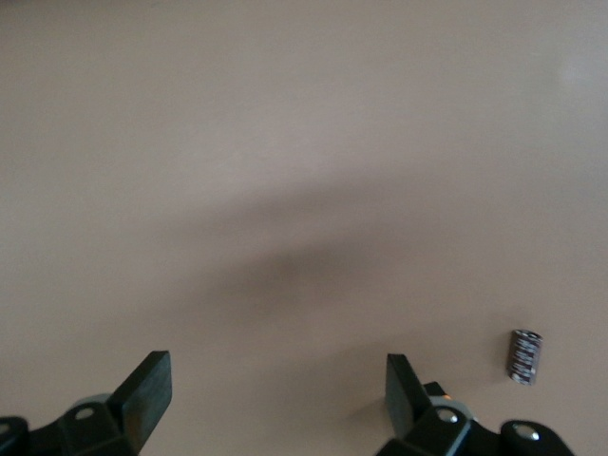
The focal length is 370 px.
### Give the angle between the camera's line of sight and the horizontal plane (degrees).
80 deg.

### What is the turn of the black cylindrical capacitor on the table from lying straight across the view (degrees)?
84 deg.

